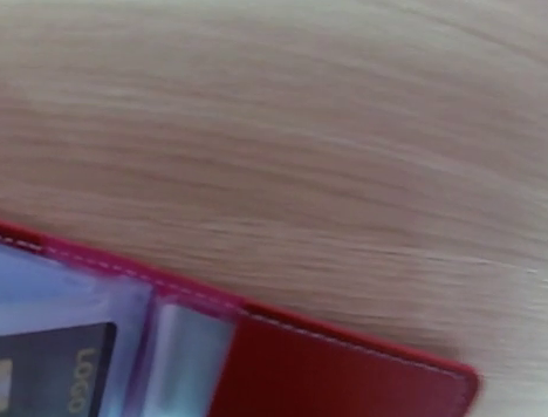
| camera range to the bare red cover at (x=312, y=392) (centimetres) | 10.3 |
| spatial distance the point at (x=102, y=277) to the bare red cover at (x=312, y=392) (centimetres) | 5.1 |
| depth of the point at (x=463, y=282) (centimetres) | 10.1 |
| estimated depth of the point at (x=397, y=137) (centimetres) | 9.5 |
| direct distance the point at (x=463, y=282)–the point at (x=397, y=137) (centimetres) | 3.4 |
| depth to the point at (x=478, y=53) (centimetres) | 9.2 |
